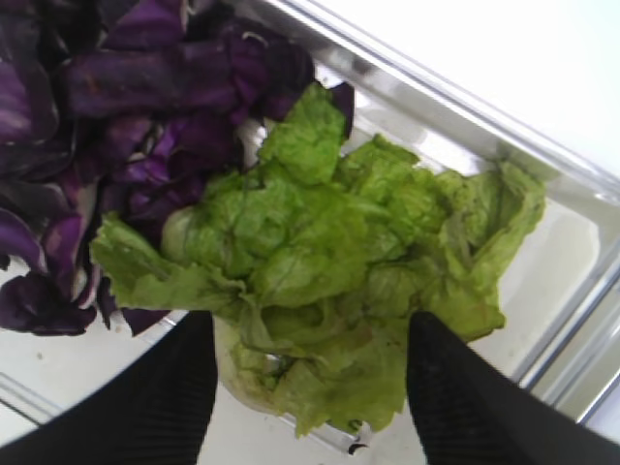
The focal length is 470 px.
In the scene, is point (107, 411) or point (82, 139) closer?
point (107, 411)

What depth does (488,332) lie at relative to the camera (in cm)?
13.7

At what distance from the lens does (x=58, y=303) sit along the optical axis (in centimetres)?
16.0

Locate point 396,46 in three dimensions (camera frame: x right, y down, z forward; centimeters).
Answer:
(2.7, -5.4, 15.0)

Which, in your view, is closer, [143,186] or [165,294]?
[165,294]

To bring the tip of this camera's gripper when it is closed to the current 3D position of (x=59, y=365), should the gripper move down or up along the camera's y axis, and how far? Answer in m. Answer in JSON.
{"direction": "down", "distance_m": 0.026}

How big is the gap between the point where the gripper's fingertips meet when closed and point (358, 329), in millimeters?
31

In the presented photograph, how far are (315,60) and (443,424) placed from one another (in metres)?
0.111

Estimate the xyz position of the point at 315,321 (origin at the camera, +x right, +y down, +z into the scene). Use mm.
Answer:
(1, 30, 139)

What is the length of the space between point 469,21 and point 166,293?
0.407ft

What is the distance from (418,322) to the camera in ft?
0.359

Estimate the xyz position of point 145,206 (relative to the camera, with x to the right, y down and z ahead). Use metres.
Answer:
(-0.055, -0.004, 0.158)

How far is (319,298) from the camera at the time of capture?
0.441 ft

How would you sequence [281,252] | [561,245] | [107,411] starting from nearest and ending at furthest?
1. [107,411]
2. [281,252]
3. [561,245]

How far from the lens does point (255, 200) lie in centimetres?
13.9

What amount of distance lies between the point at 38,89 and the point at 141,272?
0.059 m

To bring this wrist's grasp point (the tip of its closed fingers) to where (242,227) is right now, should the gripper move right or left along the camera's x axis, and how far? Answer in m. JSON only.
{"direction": "left", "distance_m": 0.020}

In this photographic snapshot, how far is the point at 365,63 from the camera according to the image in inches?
5.68

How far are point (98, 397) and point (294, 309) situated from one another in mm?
66

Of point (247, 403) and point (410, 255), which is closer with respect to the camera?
point (410, 255)

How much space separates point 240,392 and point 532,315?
10.6 cm

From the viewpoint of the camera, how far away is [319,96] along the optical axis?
0.146 metres

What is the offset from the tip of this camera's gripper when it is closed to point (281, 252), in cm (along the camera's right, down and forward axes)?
(-0.9, -2.3, 1.3)

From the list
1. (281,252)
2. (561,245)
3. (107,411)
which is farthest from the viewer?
(561,245)

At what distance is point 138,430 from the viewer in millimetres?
71

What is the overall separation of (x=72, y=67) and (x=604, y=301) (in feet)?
0.584

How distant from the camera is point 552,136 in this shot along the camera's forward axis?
15.3cm
